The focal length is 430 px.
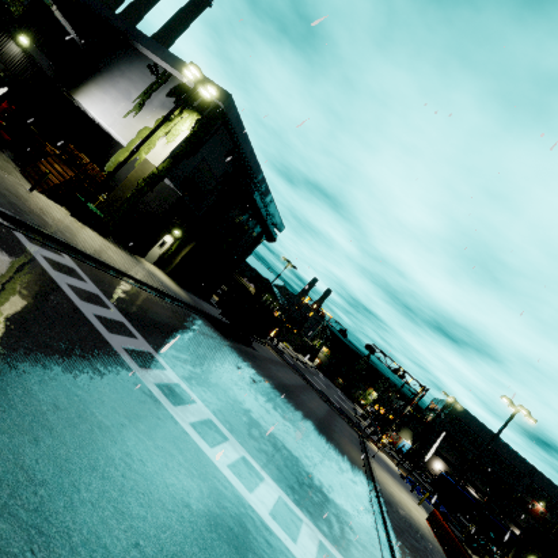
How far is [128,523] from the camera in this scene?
6.12 metres

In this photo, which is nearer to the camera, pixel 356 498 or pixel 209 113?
pixel 356 498

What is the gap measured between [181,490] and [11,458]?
354 centimetres

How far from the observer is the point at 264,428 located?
56.8ft

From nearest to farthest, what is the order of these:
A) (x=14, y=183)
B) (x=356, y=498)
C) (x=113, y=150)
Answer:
(x=14, y=183) < (x=356, y=498) < (x=113, y=150)

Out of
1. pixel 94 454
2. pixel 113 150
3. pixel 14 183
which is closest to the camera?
pixel 94 454

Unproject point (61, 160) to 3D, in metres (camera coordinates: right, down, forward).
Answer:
(-12.01, -6.54, 22.71)

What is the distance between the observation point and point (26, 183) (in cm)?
2003

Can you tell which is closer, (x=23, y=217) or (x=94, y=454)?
(x=94, y=454)

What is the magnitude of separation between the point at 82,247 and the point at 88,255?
458 millimetres

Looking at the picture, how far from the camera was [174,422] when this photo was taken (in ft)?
34.3

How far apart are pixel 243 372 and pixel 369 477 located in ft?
36.7

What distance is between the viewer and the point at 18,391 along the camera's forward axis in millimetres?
6484

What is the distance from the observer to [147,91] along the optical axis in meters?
25.2

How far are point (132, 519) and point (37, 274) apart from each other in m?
7.57

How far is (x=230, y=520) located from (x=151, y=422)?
249 cm

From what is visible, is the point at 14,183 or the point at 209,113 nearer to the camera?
the point at 14,183

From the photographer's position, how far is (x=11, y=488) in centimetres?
494

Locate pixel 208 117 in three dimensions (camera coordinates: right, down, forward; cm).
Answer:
(-408, -925, 2391)

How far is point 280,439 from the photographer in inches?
708

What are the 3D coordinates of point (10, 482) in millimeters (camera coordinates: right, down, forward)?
(-3125, 2340, 4983)

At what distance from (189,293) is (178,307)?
329 inches

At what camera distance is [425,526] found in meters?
28.2
